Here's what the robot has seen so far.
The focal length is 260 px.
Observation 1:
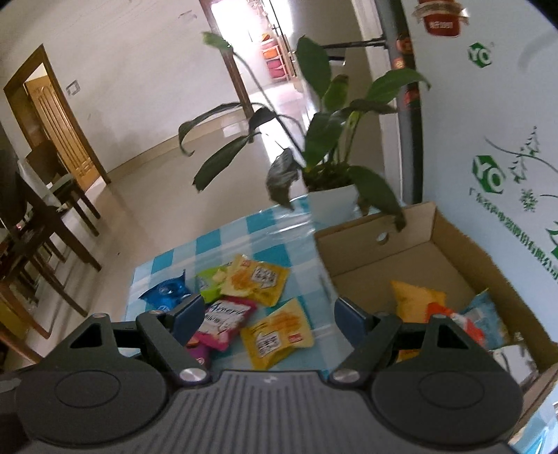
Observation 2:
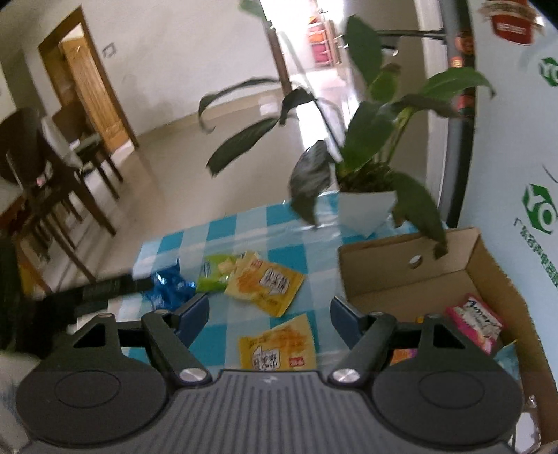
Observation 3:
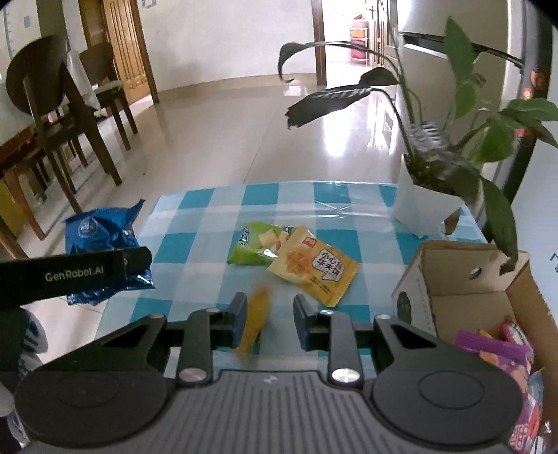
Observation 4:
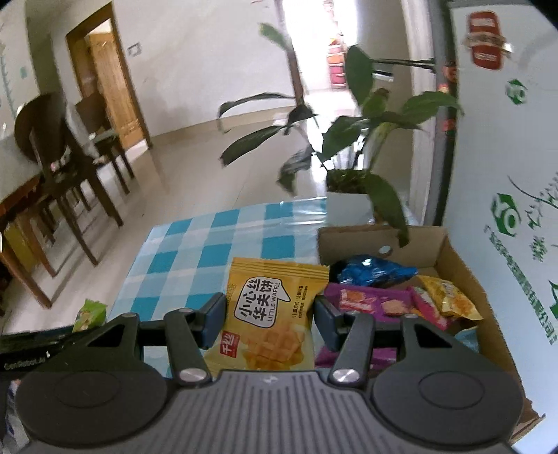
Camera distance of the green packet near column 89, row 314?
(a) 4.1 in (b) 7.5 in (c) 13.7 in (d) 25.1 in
(b) 7.5 in
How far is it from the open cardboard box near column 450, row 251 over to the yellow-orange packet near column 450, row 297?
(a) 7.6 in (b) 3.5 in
(b) 3.5 in
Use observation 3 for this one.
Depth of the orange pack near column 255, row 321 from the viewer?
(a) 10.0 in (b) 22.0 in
(a) 10.0 in
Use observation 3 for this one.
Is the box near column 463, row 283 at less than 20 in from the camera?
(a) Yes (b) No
(a) Yes
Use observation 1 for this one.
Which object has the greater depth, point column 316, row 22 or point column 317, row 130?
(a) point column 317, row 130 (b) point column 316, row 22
(b) point column 316, row 22
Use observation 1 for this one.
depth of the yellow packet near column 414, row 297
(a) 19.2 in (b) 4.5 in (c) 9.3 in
(c) 9.3 in
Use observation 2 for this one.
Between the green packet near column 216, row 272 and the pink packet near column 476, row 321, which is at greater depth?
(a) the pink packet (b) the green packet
(b) the green packet
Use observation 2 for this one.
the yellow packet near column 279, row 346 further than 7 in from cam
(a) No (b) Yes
(b) Yes
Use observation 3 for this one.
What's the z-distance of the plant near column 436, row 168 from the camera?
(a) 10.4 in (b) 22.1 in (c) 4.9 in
(a) 10.4 in
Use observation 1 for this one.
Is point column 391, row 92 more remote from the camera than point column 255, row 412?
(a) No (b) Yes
(b) Yes
